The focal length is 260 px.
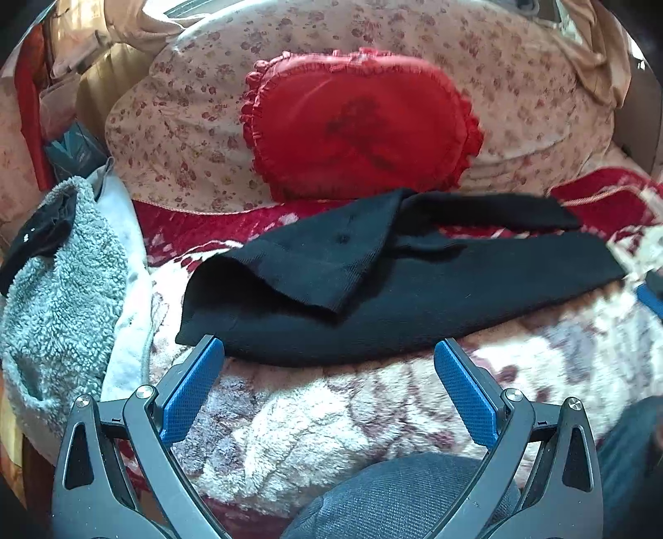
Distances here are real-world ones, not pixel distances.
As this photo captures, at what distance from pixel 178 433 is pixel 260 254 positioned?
19.5 cm

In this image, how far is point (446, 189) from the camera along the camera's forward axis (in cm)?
43.9

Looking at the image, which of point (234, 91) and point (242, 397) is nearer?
point (242, 397)

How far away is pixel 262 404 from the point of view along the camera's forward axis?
18.9 cm

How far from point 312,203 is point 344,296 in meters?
0.226

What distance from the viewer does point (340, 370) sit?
19.5cm

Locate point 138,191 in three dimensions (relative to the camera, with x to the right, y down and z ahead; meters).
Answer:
(-0.444, -0.184, 0.451)

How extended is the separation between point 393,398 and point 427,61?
0.620m

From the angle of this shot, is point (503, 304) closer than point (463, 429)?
No

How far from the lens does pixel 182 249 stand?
38.5 cm

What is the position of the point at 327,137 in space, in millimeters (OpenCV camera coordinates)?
(-2, -210, 365)

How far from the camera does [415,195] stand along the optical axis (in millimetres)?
303

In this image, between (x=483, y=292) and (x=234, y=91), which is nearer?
(x=483, y=292)

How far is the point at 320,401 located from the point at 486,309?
6.69 inches

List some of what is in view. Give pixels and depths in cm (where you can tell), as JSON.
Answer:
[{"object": "red ruffled cushion", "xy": [360, 124], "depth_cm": 35.0}, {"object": "grey fluffy towel", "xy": [54, 299]}]

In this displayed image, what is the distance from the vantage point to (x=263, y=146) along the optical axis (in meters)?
0.389

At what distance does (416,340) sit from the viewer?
195 mm

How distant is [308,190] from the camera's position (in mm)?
420
